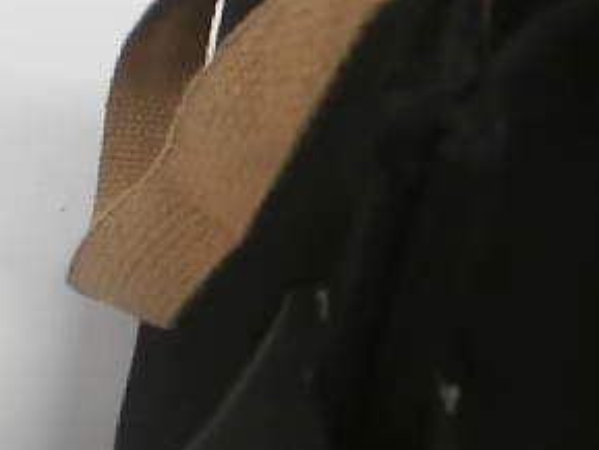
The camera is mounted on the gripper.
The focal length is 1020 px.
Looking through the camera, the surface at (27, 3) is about 16.4 inches away.
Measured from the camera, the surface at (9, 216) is 12.8 inches away.
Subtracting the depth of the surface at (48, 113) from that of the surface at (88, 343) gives -2.9 inches.
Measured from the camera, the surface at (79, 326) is 11.6 inches away.
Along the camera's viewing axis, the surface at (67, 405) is 10.9 inches out.
